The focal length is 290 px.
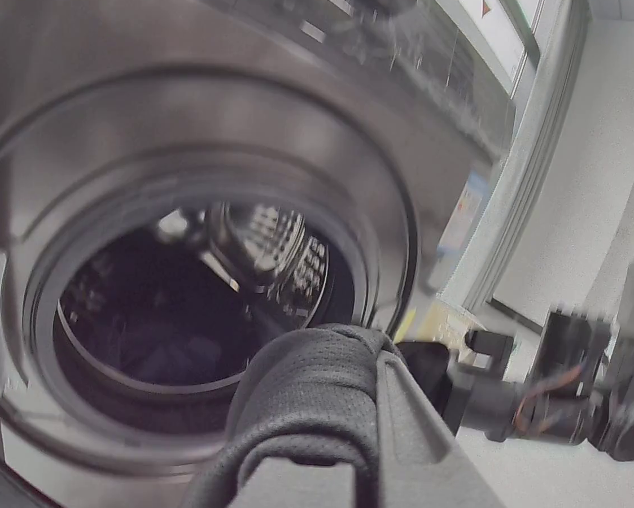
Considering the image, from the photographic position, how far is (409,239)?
320mm

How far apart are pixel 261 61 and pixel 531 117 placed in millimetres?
2024

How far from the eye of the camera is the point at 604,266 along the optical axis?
1622 millimetres

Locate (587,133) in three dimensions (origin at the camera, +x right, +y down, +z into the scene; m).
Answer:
(2.080, -0.850, 1.549)

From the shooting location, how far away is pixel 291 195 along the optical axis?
21.7 cm

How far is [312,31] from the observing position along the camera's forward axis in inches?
6.06

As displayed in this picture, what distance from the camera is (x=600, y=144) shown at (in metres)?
1.48

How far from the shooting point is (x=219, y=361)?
1.357ft

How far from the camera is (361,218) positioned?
274mm

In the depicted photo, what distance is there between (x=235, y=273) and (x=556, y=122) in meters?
2.36

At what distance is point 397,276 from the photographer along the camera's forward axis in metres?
0.35

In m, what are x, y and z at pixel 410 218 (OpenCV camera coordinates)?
(0.100, -0.036, 0.302)

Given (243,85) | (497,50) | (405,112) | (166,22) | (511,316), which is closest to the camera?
(166,22)

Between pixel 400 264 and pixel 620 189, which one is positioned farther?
pixel 620 189

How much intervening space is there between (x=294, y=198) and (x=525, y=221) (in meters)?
2.33

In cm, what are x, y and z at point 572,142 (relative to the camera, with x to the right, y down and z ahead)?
(199.1, -80.3, 164.8)

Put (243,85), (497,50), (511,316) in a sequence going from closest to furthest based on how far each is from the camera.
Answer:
(243,85)
(497,50)
(511,316)

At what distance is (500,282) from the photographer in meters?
2.15

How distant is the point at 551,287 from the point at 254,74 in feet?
8.14

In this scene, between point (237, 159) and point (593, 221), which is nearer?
point (237, 159)

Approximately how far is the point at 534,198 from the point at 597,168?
1.836ft

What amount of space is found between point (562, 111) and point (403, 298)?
7.885 feet

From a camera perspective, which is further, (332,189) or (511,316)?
(511,316)
